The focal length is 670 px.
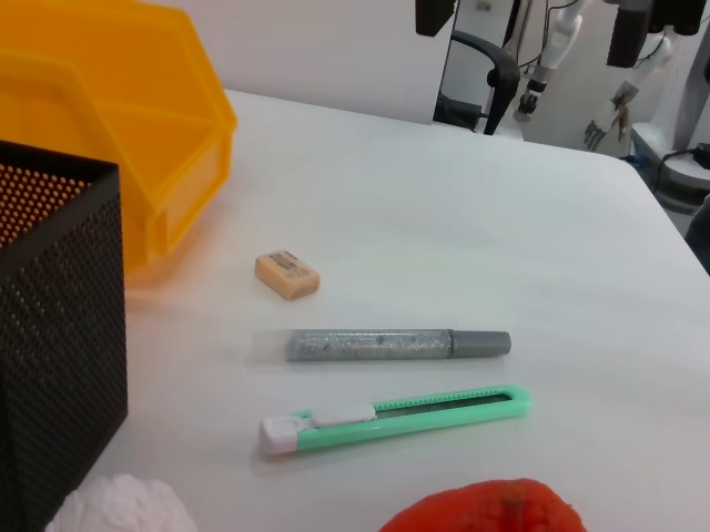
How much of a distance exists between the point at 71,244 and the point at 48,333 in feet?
0.089

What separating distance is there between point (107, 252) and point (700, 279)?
398mm

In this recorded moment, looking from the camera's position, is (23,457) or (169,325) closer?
(23,457)

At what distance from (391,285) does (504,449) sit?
0.435 ft

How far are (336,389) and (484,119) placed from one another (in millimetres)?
2150

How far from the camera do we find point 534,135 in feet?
9.205

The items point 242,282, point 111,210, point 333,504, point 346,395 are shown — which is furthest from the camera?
point 242,282

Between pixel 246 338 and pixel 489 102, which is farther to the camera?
pixel 489 102

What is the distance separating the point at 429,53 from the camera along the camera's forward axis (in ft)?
2.198

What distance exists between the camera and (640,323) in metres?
0.404

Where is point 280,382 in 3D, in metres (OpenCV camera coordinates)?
(-0.031, 0.053, 0.312)

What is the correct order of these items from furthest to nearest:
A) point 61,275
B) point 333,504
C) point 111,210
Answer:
point 333,504
point 111,210
point 61,275

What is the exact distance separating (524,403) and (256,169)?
0.295m

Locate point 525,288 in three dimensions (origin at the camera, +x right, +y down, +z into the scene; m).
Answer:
(0.110, 0.012, 0.421)

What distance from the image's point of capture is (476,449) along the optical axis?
29.3 centimetres

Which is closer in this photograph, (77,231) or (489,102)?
(77,231)

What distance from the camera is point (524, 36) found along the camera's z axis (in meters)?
2.338

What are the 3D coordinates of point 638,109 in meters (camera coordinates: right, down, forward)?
(1.144, -0.629, 2.683)

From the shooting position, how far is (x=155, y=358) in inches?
12.41

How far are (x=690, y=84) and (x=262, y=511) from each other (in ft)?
8.236

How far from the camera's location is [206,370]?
31.3 centimetres

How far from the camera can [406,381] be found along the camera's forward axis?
326 millimetres

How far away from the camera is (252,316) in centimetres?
35.5
